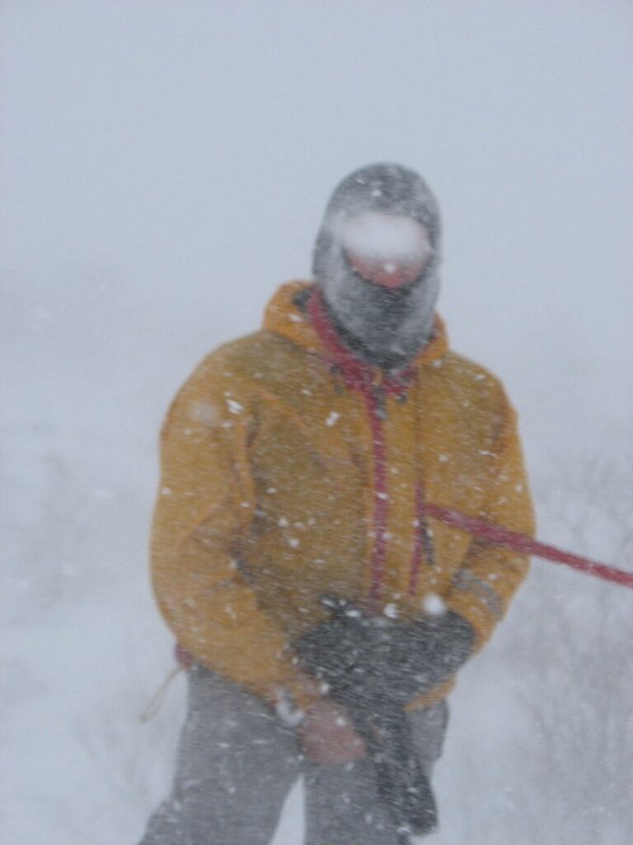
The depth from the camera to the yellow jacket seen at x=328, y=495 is 7 feet.
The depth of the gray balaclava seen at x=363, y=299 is 7 feet.
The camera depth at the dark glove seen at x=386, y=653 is 7 feet.
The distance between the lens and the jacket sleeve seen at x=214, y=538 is 7 feet.
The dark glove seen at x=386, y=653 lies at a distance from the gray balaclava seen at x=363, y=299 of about 2 feet.
